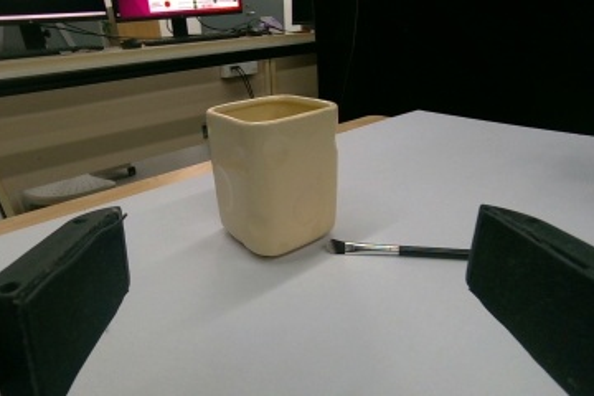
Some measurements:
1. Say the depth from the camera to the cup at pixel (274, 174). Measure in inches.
9.6 in
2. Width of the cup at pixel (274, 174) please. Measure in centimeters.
9.7 cm
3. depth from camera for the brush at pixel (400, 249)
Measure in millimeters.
273 mm
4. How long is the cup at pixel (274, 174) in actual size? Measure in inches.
5.4 in
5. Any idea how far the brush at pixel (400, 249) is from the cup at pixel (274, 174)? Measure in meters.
0.115 m
